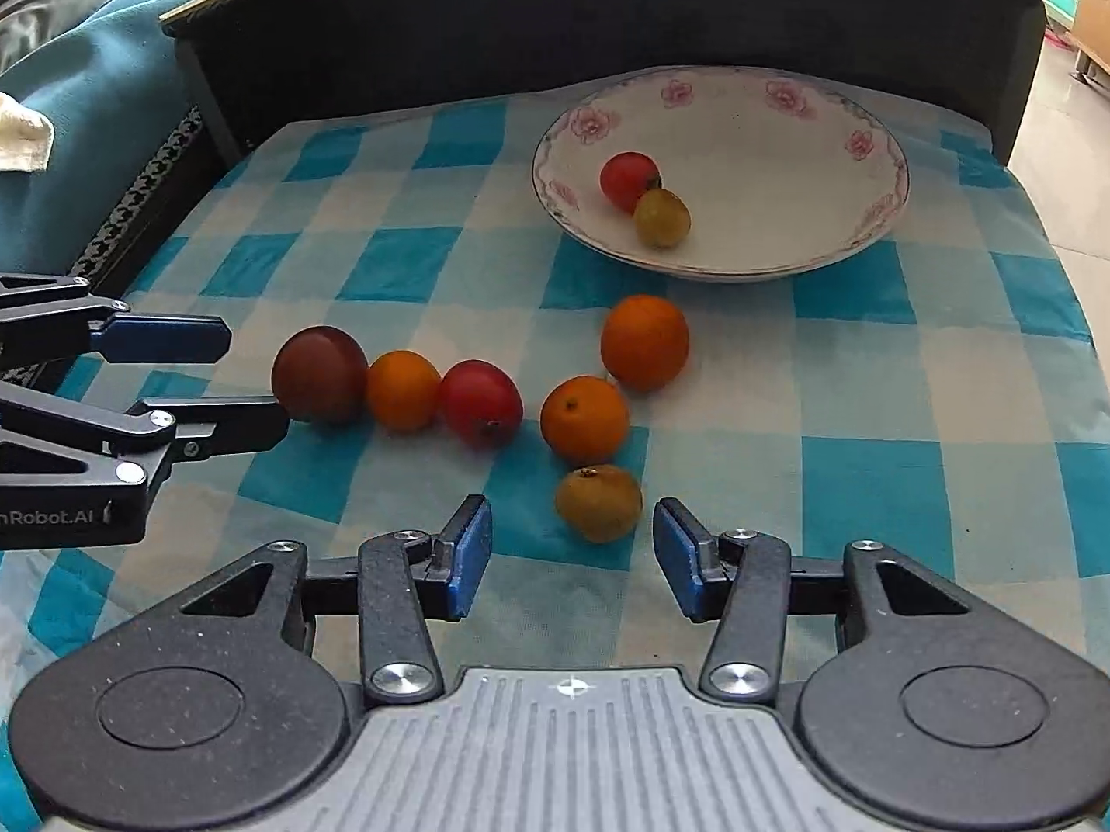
60 millimeters wide hole, the small brown fruit at pixel (598, 503) pass or not
Answer in JSON.
Answer:
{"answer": true}
In this image, which is closer: the floral white plate or the dark red plum? Answer in JSON.
Answer:
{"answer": "dark red plum"}
Would a ruler show the small yellow-brown fruit at pixel (660, 217) as wider than 10 millimeters? Answer in JSON.
Answer:
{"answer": true}
what is distance of the red tomato to the camera
(Unit: millimetres) Answer in JSON.
Answer:
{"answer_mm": 256}
